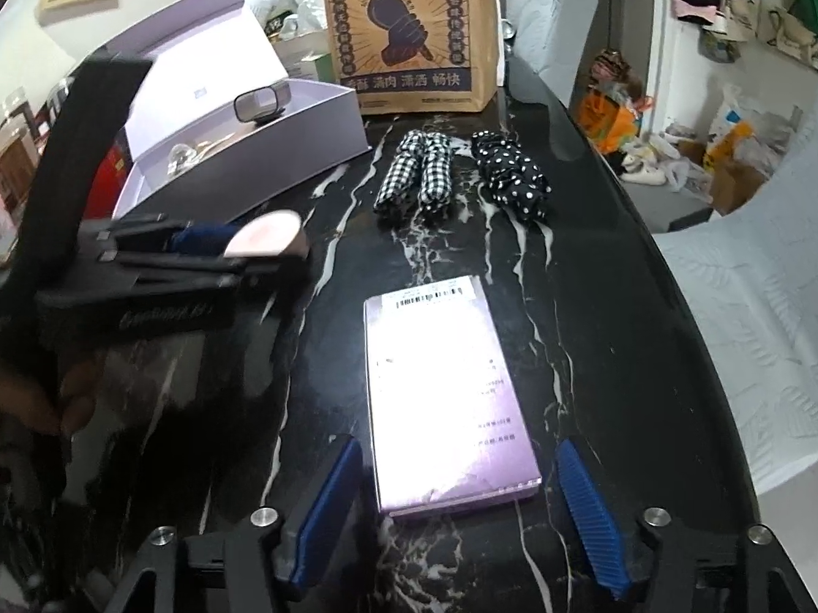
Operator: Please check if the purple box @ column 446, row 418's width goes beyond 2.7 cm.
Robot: yes
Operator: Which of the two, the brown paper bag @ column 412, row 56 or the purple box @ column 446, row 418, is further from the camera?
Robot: The brown paper bag, by depth.
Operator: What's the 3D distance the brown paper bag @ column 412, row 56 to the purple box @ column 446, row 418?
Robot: Estimated: 33.9 cm.
